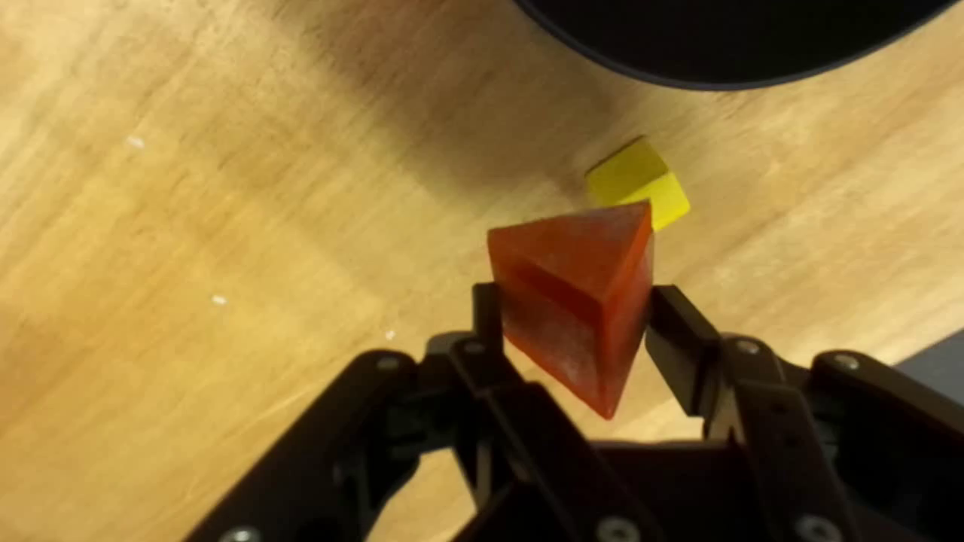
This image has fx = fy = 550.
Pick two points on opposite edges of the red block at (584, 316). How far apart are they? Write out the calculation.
Physical size ≈ 5.6 cm
Edges: (567, 214), (601, 415)
Size in pixels = √((601 − 567)² + (415 − 214)²) = 204 px
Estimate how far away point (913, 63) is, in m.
0.215
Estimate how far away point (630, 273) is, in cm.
13.9
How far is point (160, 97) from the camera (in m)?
0.192
